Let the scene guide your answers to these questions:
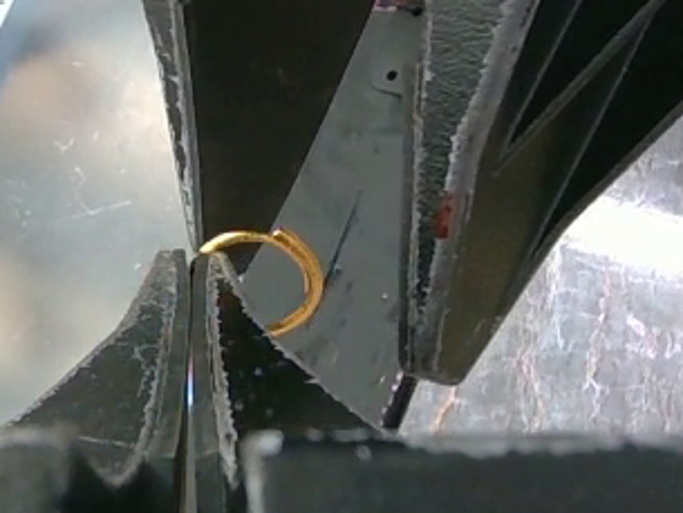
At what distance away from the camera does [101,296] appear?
0.570 m

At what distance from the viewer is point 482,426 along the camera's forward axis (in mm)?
432

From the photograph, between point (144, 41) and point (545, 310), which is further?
point (144, 41)

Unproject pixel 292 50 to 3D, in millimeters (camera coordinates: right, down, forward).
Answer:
(-9, -36, 152)

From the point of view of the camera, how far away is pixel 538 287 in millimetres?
436

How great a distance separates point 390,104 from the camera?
499 mm

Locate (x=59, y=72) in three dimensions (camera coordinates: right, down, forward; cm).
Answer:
(-22.1, -14.4, 65.7)

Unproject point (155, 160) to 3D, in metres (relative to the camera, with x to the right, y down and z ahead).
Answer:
(-0.125, -0.065, 0.579)

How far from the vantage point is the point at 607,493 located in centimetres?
3.6

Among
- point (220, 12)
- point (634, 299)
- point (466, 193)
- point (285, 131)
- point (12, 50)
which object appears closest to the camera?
point (466, 193)

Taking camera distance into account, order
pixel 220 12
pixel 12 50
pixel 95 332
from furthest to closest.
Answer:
pixel 12 50 → pixel 95 332 → pixel 220 12

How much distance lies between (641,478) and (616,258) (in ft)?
1.317

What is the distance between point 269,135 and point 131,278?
0.425 m

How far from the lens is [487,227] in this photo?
121 mm

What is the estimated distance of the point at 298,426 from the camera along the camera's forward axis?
0.082 meters

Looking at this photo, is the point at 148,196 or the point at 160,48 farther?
the point at 148,196

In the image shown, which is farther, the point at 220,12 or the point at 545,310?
the point at 545,310

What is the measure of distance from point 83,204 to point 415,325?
1.679ft

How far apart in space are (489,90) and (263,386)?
42 millimetres

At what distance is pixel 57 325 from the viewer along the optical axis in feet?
1.911

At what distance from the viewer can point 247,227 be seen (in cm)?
15.9

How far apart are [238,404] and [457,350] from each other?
0.172 ft

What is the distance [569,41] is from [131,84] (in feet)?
1.758
